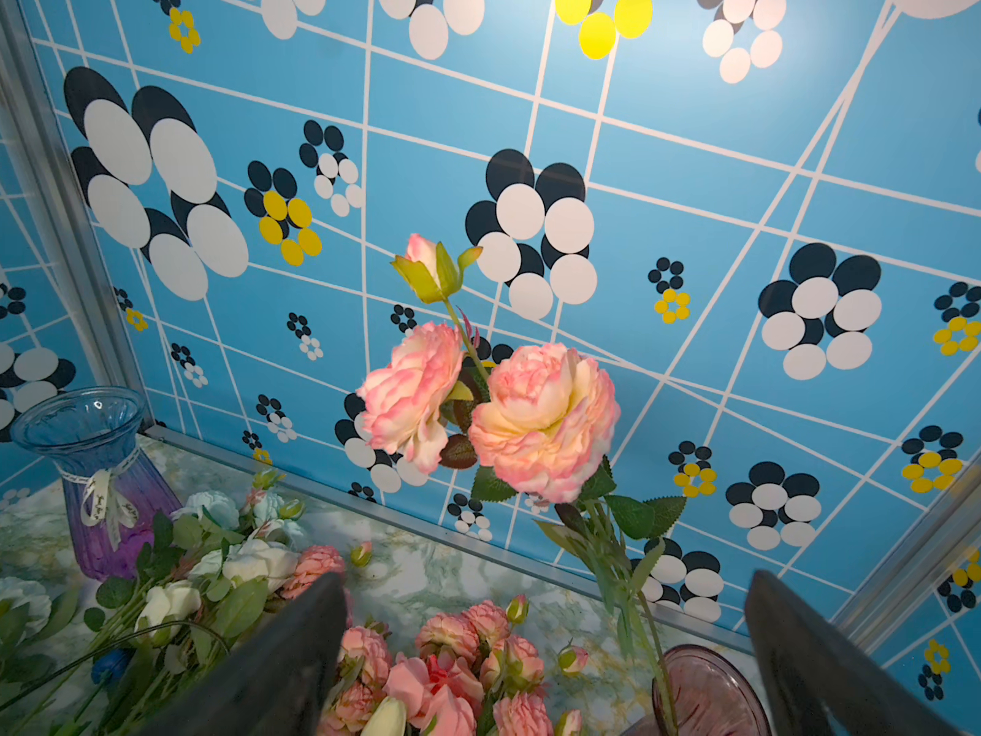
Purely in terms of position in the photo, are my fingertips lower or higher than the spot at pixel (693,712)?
higher

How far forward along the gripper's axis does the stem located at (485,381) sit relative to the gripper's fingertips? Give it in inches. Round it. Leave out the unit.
5

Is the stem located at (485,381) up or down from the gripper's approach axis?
down

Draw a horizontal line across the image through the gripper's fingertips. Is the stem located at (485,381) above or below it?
above

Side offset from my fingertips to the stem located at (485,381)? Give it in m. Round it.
0.03 left

